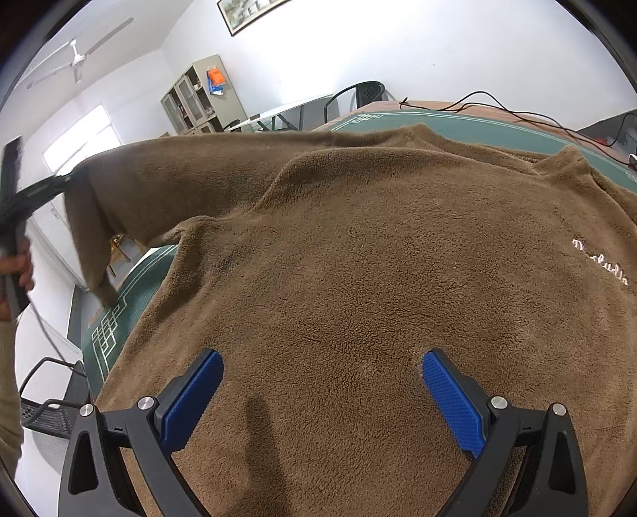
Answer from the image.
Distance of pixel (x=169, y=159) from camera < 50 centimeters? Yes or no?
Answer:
yes
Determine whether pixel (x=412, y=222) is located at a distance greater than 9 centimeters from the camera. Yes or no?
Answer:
yes
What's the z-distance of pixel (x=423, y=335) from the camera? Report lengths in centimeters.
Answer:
13.0 centimeters.
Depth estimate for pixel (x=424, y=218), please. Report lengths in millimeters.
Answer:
Roughly 190 millimeters.
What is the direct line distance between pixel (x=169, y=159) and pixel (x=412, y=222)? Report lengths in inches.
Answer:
11.2 inches
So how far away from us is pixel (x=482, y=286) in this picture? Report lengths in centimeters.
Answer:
Somewhere near 13.5 centimeters.
